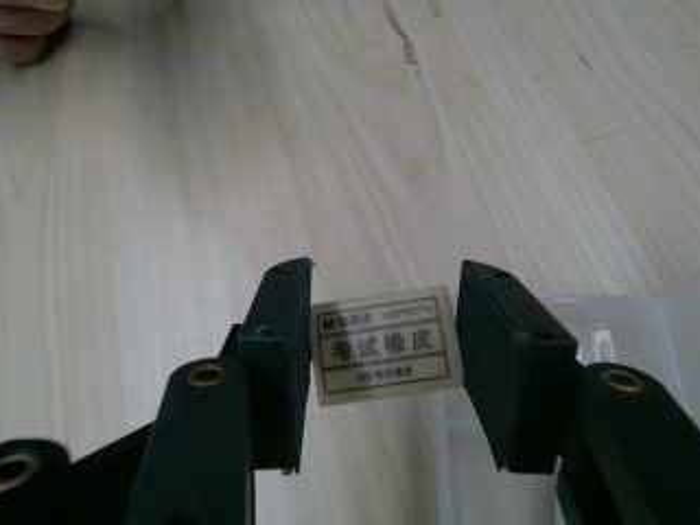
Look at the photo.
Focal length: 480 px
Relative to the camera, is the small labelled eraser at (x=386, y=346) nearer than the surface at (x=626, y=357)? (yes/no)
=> yes
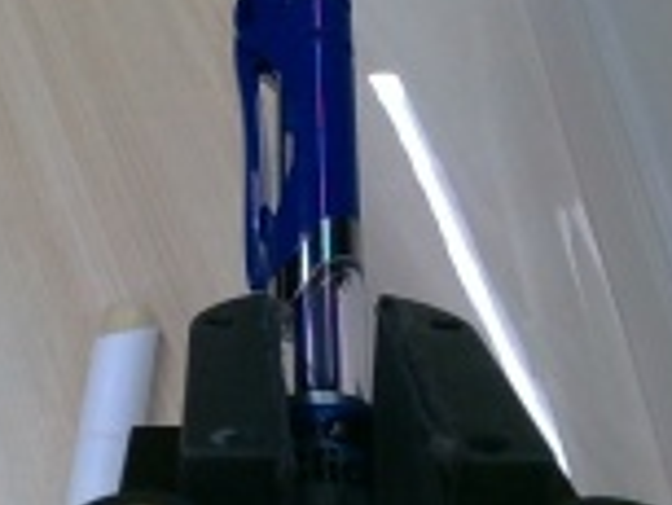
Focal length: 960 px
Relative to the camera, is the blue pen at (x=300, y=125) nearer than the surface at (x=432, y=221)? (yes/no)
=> yes
